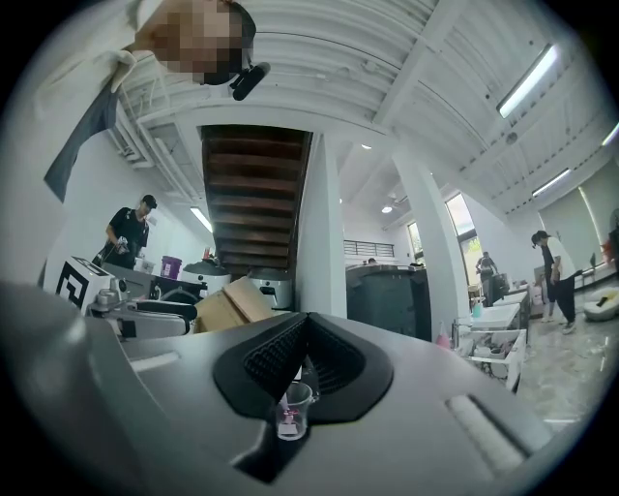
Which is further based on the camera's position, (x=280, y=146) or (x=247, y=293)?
(x=280, y=146)

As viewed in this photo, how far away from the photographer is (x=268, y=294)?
4.559 feet

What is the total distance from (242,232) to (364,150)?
2848mm

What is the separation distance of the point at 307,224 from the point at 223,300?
4.806ft

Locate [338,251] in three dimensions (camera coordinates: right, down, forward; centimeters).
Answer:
(17.0, 3.7, 88.5)

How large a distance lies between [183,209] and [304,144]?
2.819m

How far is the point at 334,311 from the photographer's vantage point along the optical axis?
0.761 metres

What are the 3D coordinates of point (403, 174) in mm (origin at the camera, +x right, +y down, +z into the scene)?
(967, -728, 1277)

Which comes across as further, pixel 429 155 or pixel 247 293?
pixel 429 155

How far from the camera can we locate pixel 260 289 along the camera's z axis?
1407 mm

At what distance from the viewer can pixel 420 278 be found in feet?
3.538

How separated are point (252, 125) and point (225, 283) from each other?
1826 mm

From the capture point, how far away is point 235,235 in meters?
2.136

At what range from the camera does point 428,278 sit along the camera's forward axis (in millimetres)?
963

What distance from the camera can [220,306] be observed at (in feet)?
1.455

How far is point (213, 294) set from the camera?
1.478 ft

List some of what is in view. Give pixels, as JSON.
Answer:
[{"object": "cup", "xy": [292, 410]}]

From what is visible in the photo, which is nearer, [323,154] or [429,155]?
[323,154]
